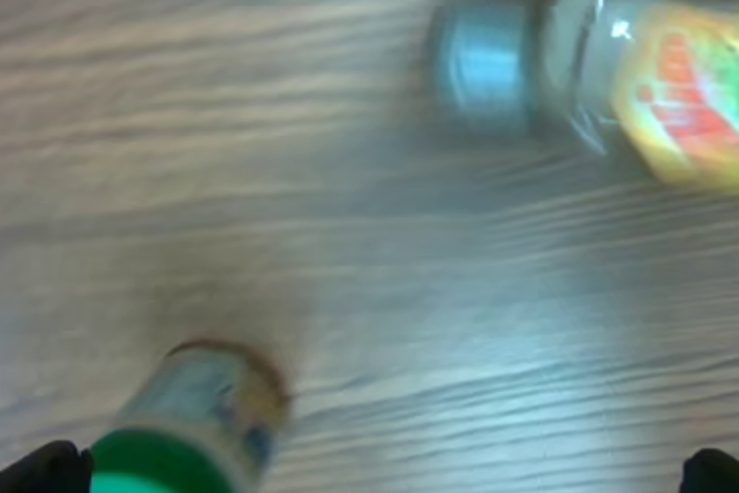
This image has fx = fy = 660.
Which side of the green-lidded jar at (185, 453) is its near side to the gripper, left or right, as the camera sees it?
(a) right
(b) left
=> a
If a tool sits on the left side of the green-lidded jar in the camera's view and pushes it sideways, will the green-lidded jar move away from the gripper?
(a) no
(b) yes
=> a
